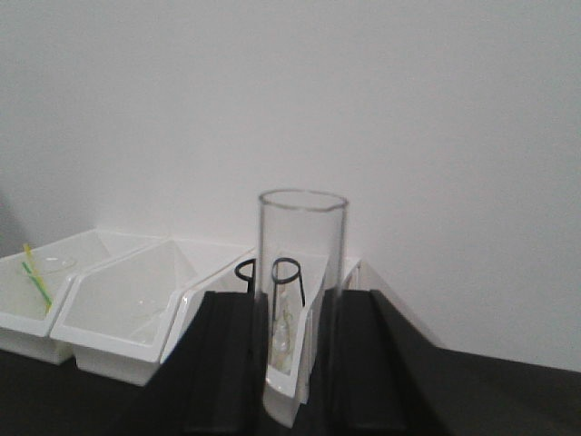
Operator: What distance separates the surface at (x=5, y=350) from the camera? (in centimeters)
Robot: 59.6 centimeters.
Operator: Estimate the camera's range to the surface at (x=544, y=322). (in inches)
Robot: 21.5 inches.
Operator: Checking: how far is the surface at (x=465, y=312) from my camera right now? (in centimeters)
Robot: 57.8 centimeters.
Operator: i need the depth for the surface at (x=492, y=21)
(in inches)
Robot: 20.3 inches.
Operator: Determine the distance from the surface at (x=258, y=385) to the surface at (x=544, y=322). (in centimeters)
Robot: 56.3 centimeters.
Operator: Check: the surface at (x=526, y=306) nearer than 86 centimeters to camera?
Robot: Yes.
